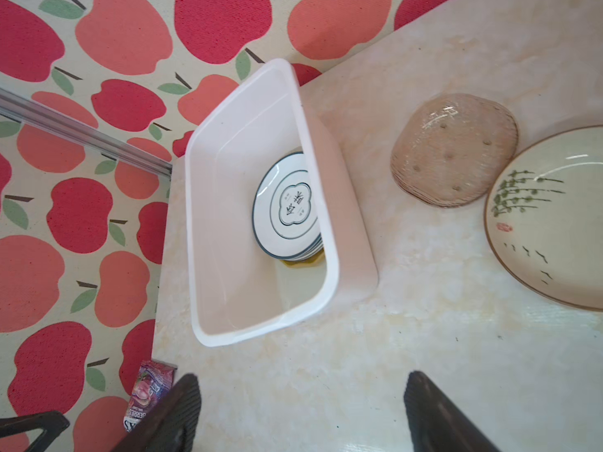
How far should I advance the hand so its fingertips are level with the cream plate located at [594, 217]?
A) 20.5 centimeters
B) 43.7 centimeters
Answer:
A
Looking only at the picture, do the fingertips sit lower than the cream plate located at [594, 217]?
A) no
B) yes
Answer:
B
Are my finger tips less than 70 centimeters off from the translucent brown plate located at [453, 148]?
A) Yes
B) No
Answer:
A
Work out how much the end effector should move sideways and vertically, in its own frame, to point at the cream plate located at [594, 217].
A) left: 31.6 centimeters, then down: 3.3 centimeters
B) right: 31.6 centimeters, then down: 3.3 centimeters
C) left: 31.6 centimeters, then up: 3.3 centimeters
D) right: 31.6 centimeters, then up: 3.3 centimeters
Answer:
B
